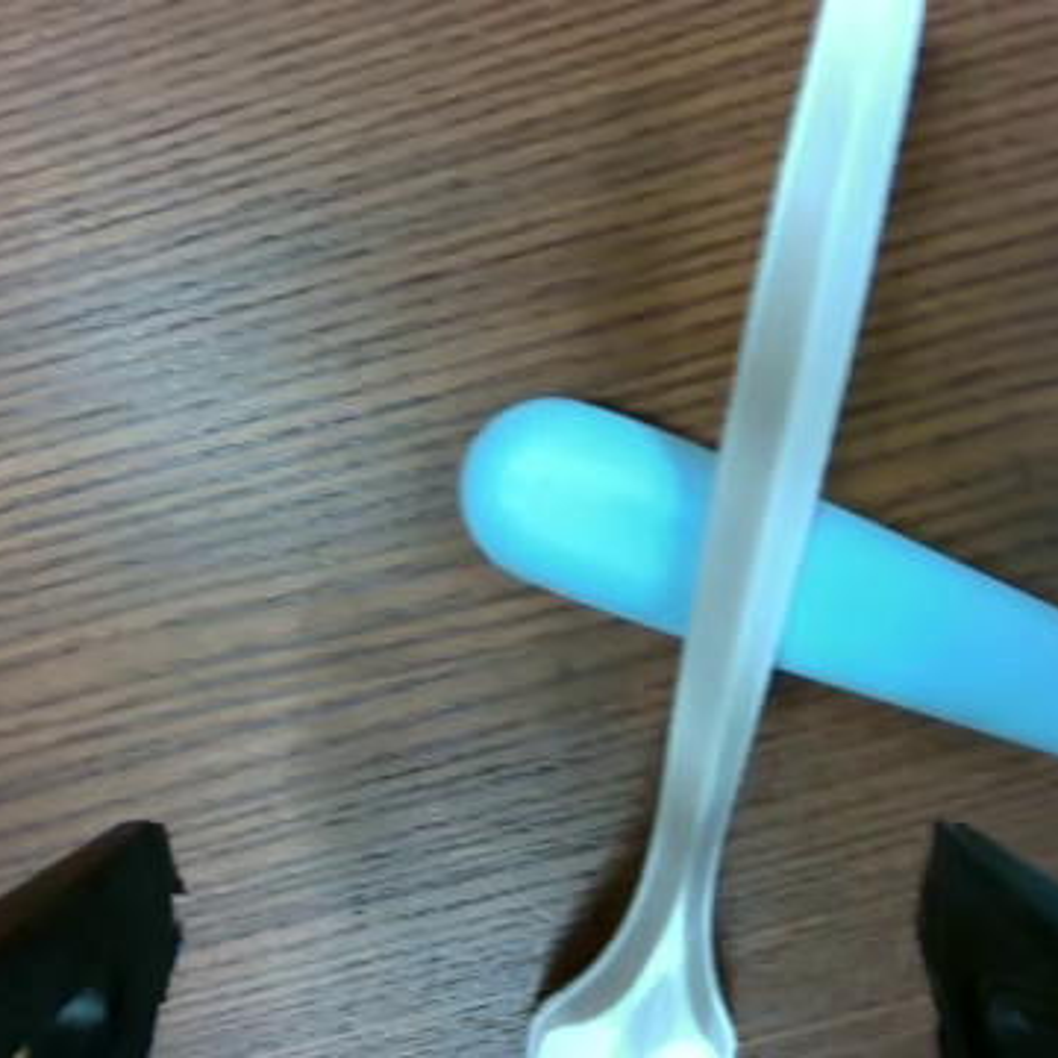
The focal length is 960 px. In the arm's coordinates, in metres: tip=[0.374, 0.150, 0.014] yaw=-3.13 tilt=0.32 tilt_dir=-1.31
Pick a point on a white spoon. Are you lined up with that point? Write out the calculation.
White spoon: pixel (645, 1009)
Spot straight below the gripper: (563, 764)
Gap right in the picture ≈ 0.012 m
Gap up in the picture ≈ -0.028 m
Picture right, in the arm's axes = (cos(yaw), sin(yaw)) = (cos(-3.13), sin(-3.13)) = (-1.000, -0.012)
Picture up, in the arm's axes = (-sin(yaw), cos(yaw)) = (0.012, -1.000)
Move = gap right · picture right + gap up · picture up = 0.012 · (-1.000, -0.012) + (-0.028) · (0.012, -1.000) = (-0.012, 0.028) m
Goal = tip + move = (0.374, 0.150) + (-0.012, 0.028) = (0.362, 0.178) m
Length of the move = √((-0.012)² + 0.028²) = 0.030 m
Lined up (within 0.02 m)? 0.030 ≥ 0.02, so no
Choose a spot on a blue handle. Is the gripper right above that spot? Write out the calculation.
Blue handle: pixel (912, 630)
Spot straight below the gripper: (563, 764)
Gap right in the picture ≈ 0.039 m
Gap up in the picture ≈ 0.023 m
Picture right, in the arm's axes = (cos(yaw), sin(yaw)) = (cos(-3.13), sin(-3.13)) = (-1.000, -0.012)
Picture up, in the arm's axes = (-sin(yaw), cos(yaw)) = (0.012, -1.000)
Move = gap right · picture right + gap up · picture up = 0.039 · (-1.000, -0.012) + 0.023 · (0.012, -1.000) = (-0.039, -0.023) m
Goal = tip + move = (0.374, 0.150) + (-0.039, -0.023) = (0.335, 0.127) m
Length of the move = √((-0.039)² + (-0.023)²) = 0.045 m
Lined up (within 0.02 m)? 0.045 ≥ 0.02, so no
